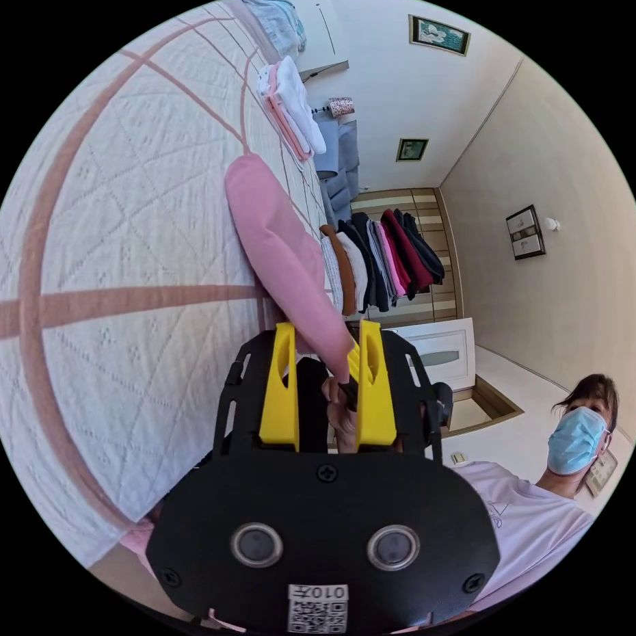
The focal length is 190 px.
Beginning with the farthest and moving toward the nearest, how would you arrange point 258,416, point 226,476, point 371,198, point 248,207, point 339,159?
point 371,198 → point 339,159 → point 248,207 → point 258,416 → point 226,476

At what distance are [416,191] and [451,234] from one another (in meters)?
1.21

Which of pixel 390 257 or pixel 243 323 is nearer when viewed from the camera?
pixel 243 323

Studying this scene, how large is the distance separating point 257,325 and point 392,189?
453.2cm

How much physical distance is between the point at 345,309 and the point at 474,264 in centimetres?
340.1

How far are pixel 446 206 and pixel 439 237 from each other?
0.73 meters

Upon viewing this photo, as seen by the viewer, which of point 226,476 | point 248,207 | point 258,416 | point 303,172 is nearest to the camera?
point 226,476

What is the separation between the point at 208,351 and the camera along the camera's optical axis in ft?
0.39

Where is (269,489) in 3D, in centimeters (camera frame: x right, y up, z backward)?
(-1.4, -4.8, -3.9)

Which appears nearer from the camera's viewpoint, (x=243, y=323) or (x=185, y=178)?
(x=185, y=178)

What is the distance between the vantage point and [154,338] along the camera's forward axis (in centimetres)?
7.8

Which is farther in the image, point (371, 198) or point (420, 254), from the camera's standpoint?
point (371, 198)

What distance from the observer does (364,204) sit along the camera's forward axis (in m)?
3.58

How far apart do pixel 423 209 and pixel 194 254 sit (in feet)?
15.06

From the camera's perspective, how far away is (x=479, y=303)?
2.64 meters

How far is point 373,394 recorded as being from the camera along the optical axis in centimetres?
7.4

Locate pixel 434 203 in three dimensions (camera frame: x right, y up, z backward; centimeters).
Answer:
(250.9, 249.9, -327.2)

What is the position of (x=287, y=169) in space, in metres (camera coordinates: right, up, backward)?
(-0.070, 0.343, -0.363)

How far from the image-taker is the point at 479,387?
1766 mm

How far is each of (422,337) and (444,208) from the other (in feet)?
10.00

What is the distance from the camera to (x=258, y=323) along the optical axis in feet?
0.62

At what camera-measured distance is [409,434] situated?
0.06 metres

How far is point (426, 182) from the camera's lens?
3.00 meters
